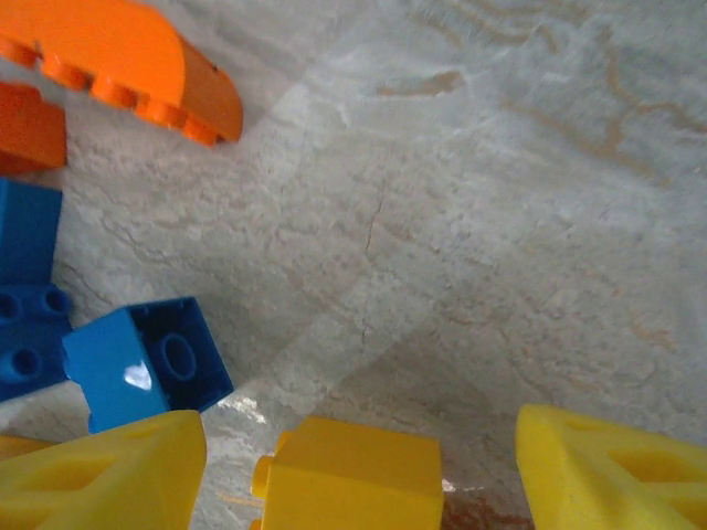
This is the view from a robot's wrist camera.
Which has more distance from the camera: the surface at column 308, row 475 or the surface at column 28, row 88? Answer in a sentence. Answer: For the surface at column 28, row 88 versus the surface at column 308, row 475, the deeper object is the surface at column 28, row 88.
The surface at column 541, row 52 is how far from the camera in metres? Answer in a sentence. Answer: From the lens, the surface at column 541, row 52 is about 0.115 metres away.
Is the surface at column 603, row 250 more distant from the camera than 0.2 metres? Answer yes or no. Answer: No
What's the depth to the surface at column 455, row 81 in metres? Answer in a sentence. Answer: Relative to the camera, the surface at column 455, row 81 sits at a depth of 0.119 metres.
Camera-to-surface at column 298, row 304 range in metres? Answer in a sentence. Answer: The picture puts the surface at column 298, row 304 at a depth of 0.126 metres.
Checking: how far is the surface at column 489, row 129 from the surface at column 298, row 304 in metres? Answer in a sentence. Answer: Measured point to point, the surface at column 489, row 129 and the surface at column 298, row 304 are 0.072 metres apart.
